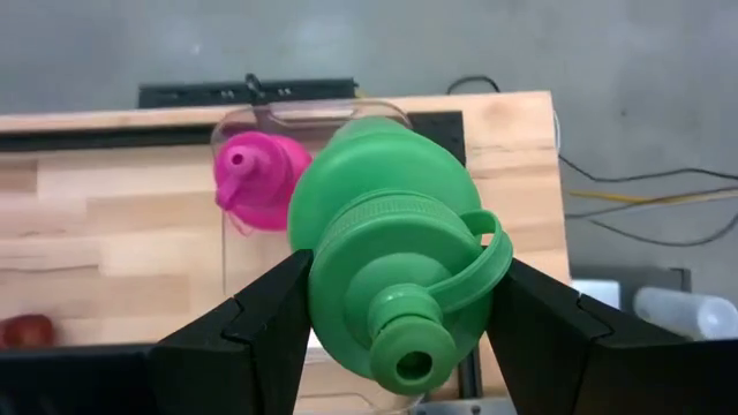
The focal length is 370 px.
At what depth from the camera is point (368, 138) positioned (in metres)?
0.122

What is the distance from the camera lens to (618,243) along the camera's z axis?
1206 millimetres

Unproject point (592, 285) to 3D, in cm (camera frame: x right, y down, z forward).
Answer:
(69.4, 24.0, 115.1)

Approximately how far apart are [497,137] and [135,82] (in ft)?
4.375

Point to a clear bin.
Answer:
(313,111)

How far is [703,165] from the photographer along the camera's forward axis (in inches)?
52.28

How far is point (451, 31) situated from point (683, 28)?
874 mm

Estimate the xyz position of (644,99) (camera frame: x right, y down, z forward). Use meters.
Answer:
(1.006, -0.392, 1.353)

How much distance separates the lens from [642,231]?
4.019ft

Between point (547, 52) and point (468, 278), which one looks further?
point (547, 52)

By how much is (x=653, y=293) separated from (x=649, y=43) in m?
0.930

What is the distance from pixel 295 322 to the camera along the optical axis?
0.274ft

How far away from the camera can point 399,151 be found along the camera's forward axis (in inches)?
4.71

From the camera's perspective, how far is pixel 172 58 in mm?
1307

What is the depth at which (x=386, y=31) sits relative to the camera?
4.424 feet

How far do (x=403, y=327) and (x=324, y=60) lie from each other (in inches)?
54.09

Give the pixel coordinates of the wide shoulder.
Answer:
(317, 247)

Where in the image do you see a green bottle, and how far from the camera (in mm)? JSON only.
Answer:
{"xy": [386, 259], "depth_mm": 89}

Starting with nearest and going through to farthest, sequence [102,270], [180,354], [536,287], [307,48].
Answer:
1. [180,354]
2. [536,287]
3. [102,270]
4. [307,48]

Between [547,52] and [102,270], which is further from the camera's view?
[547,52]
